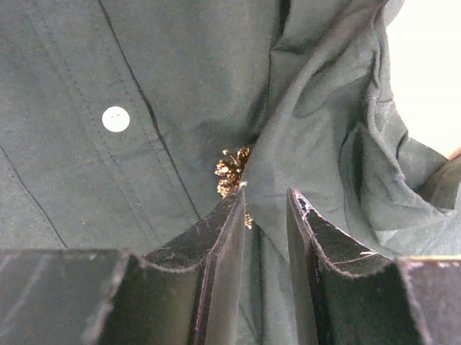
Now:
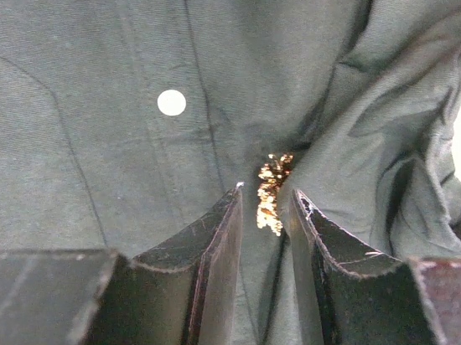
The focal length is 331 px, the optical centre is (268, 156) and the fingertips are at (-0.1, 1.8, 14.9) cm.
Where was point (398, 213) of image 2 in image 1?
[362, 183]
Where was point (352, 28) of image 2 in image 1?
[279, 15]
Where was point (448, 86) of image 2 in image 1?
[371, 50]
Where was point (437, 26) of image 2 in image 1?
out of view
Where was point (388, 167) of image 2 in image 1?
[343, 140]
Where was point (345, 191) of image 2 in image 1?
[306, 172]
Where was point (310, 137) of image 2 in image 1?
[261, 127]
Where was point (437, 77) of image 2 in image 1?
[359, 44]
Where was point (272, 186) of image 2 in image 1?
[232, 181]
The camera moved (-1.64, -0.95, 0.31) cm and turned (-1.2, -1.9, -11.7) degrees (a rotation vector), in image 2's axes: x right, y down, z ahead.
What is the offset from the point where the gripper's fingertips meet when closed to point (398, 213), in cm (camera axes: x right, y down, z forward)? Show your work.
Match in image 1: (362, 183)
Lens distortion: small
Without the rotation = (362, 183) rotated by (1.2, 1.9, 11.7) degrees = (367, 196)
Shift in x = 367 - 398 = -31 px
Pixels from centre = 367 - 268 = 99 px
Depth = (focal length × move right - pixels from centre × move ahead) / shift = (331 × (-1.64) - 99 × 0.31) / (-31) = (-542.84 - 30.69) / (-31) = -573.53 / (-31) = 18.5 cm
Right of the camera = (x - centre x) × depth / focal length = (398 - 268) × 18.5 / 331 = 7.3 cm
Down from the camera = (y - centre y) × depth / focal length = (213 - 156) × 18.5 / 331 = 3.2 cm
Offset = (right, down, depth) - fingertips = (7.3, 3.2, 18.5) - (-0.1, 1.8, 14.9) = (7.4, 1.4, 3.6) cm
Would closing now pinch that exact spot? no
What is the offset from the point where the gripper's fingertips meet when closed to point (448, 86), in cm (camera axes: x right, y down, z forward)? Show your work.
Match in image 1: (371, 50)
Lens distortion: small
Without the rotation = (371, 50) rotated by (1.2, 1.9, 11.7) degrees = (404, 66)
Shift in x = 404 - 448 = -44 px
Pixels from centre = 404 - 268 = 136 px
Depth = (focal length × move right - pixels from centre × move ahead) / shift = (331 × (-1.64) - 136 × 0.31) / (-44) = (-542.84 - 42.16) / (-44) = -585 / (-44) = 13.3 cm
Right of the camera = (x - centre x) × depth / focal length = (448 - 268) × 13.3 / 331 = 7.2 cm
Down from the camera = (y - centre y) × depth / focal length = (86 - 156) × 13.3 / 331 = -2.8 cm
Offset = (right, down, depth) - fingertips = (7.2, -2.8, 13.3) - (-0.1, 1.8, 14.9) = (7.3, -4.6, -1.6) cm
Would closing now pinch that exact spot? no
